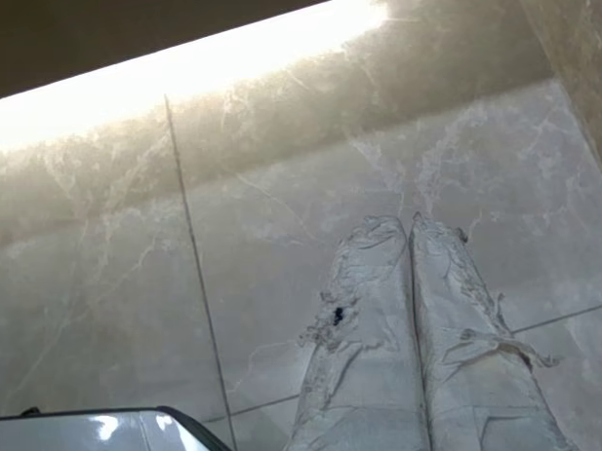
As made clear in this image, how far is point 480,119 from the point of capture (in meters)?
0.87

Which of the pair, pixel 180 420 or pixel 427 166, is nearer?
pixel 180 420

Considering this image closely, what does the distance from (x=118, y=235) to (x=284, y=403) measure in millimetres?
335

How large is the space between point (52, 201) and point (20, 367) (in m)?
0.24

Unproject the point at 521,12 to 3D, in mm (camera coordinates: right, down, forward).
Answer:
(330, -317, 929)

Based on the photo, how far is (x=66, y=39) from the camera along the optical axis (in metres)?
0.70

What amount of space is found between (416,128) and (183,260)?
1.208ft

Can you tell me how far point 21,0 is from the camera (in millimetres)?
646

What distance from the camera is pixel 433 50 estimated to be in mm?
925

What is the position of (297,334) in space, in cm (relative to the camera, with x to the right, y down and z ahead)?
(-0.3, 14.0, 79.2)

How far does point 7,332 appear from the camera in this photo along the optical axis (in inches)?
33.86

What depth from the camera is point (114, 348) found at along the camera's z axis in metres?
0.82

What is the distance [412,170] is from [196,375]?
39.2cm

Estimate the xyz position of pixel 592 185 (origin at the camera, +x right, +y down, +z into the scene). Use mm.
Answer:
(386, -53, 798)

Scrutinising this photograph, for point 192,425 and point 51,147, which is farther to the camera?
point 51,147

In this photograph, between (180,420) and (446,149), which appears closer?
(180,420)

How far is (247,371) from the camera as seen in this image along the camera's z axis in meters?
0.78

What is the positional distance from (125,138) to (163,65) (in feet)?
0.43

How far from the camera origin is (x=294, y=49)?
38.03 inches

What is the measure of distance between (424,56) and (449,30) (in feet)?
0.19

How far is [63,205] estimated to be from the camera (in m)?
0.93
